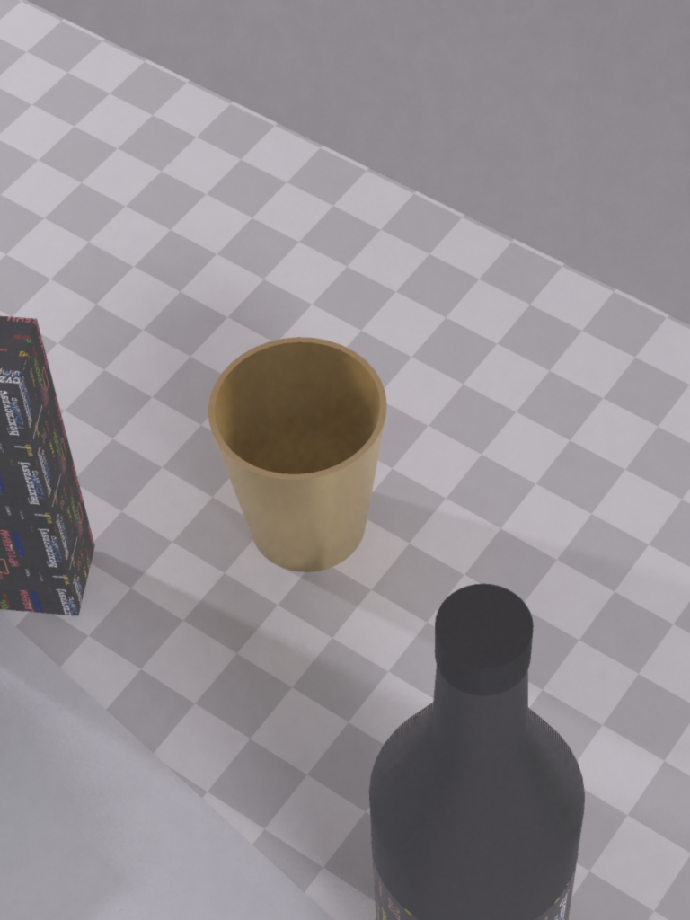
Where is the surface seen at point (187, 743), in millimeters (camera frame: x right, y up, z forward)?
(-74, -133, 912)

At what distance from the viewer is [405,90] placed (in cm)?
233.4

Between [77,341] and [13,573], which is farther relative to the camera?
[77,341]

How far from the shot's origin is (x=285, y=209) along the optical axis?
110.7 cm

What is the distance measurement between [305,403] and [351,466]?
0.260 ft

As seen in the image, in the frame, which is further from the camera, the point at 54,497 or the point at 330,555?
the point at 330,555

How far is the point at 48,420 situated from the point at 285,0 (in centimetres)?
166.6

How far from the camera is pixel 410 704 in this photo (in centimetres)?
91.9

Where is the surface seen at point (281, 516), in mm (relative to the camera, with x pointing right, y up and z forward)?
(-30, -26, 913)

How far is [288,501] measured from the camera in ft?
2.946

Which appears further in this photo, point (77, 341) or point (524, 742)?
point (77, 341)

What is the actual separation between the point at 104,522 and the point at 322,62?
1476 mm

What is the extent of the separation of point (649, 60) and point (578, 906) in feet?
5.440

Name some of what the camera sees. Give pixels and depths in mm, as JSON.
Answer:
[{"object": "bottle", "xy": [476, 782], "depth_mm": 639}]

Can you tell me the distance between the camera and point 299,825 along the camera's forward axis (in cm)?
88.6

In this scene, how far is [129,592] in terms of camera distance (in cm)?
96.1

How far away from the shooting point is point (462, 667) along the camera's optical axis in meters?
0.587

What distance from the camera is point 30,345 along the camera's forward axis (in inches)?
32.47
